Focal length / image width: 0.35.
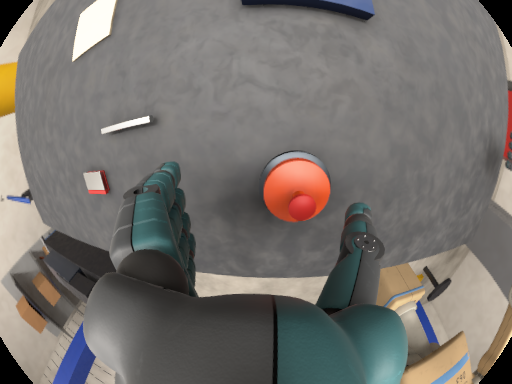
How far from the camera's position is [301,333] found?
22mm

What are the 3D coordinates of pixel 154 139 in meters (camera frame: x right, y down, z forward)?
(-0.174, -0.090, 0.260)

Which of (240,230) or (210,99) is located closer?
(210,99)

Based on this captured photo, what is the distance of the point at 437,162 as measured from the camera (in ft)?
0.763

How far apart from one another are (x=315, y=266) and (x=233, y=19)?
1.620ft

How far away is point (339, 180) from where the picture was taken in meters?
0.272

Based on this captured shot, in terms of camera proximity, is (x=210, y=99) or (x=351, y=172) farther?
(x=351, y=172)

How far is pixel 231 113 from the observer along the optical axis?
23.8 cm

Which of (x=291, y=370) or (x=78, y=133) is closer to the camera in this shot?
(x=291, y=370)

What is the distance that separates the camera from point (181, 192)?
0.539 feet

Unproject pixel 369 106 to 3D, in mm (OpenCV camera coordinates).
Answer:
(177, -133, 214)

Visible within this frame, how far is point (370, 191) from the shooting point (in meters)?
0.275

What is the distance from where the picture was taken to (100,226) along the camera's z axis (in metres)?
0.372

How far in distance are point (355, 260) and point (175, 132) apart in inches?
11.24

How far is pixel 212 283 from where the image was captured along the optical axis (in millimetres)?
1780

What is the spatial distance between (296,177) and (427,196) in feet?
1.108

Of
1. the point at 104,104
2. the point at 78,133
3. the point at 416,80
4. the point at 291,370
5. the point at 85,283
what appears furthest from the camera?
the point at 85,283

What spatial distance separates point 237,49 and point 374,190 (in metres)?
0.325

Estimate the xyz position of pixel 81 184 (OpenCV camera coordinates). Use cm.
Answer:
(-47.5, -2.0, 31.4)

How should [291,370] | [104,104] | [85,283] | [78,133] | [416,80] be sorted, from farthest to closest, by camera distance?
[85,283]
[78,133]
[104,104]
[416,80]
[291,370]

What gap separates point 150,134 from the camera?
0.256 metres

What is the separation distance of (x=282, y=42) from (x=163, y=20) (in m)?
0.206

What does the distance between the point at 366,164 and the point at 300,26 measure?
0.243 meters
